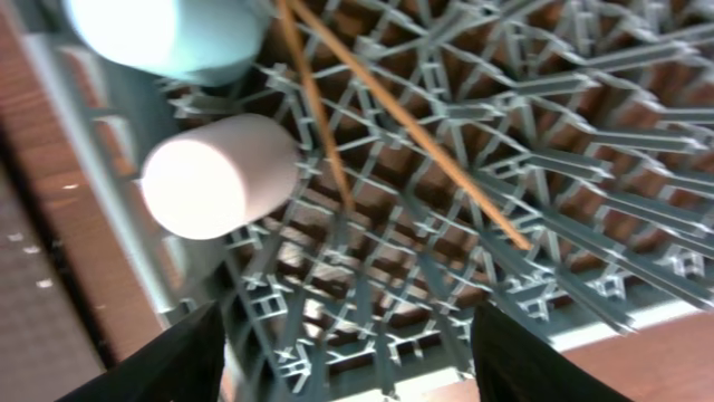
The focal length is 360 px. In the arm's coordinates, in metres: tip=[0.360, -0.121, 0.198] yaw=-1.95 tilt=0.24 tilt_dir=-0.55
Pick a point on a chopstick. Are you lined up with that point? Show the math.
Chopstick: pixel (293, 40)
Going straight down, the gripper lands at: (344, 197)
Offset right in the picture ≈ -0.036 m
Offset up in the picture ≈ 0.114 m
Picture right, in the arm's axes = (cos(yaw), sin(yaw)) = (cos(-1.95), sin(-1.95)) = (-0.370, -0.929)
Picture up, in the arm's axes = (-sin(yaw), cos(yaw)) = (0.929, -0.370)
Move = offset right × picture right + offset up × picture up = -0.036 × (-0.370, -0.929) + 0.114 × (0.929, -0.370) = (0.119, -0.009) m
Goal = tip + move = (0.360, -0.121) + (0.119, -0.009) = (0.479, -0.130) m
Distance to move = √(0.119² + (-0.009)²) = 0.119 m
Lined up (within 0.02 m)? 0.119 ≥ 0.02, so no
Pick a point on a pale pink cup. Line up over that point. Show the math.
Pale pink cup: pixel (219, 174)
Going straight down, the gripper lands at: (344, 197)
Offset right in the picture ≈ -0.066 m
Offset up in the picture ≈ 0.030 m
Picture right, in the arm's axes = (cos(yaw), sin(yaw)) = (cos(-1.95), sin(-1.95)) = (-0.370, -0.929)
Picture up, in the arm's axes = (-sin(yaw), cos(yaw)) = (0.929, -0.370)
Move = offset right × picture right + offset up × picture up = -0.066 × (-0.370, -0.929) + 0.030 × (0.929, -0.370) = (0.052, 0.050) m
Goal = tip + move = (0.360, -0.121) + (0.052, 0.050) = (0.412, -0.071) m
Distance to move = √(0.052² + 0.050²) = 0.072 m
Already lined up (within 0.02 m)? 0.072 ≥ 0.02, so no
